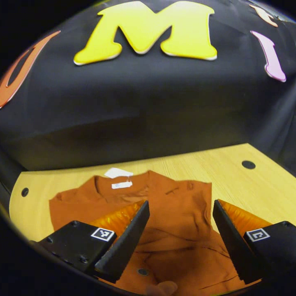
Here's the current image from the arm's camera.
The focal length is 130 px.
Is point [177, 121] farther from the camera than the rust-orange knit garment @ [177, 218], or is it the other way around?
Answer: point [177, 121]
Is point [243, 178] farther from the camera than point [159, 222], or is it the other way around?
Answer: point [243, 178]
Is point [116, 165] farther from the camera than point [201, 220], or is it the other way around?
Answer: point [116, 165]
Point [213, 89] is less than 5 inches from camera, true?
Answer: No.
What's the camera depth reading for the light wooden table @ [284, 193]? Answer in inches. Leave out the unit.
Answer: 7.6
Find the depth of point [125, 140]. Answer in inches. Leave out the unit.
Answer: 14.2
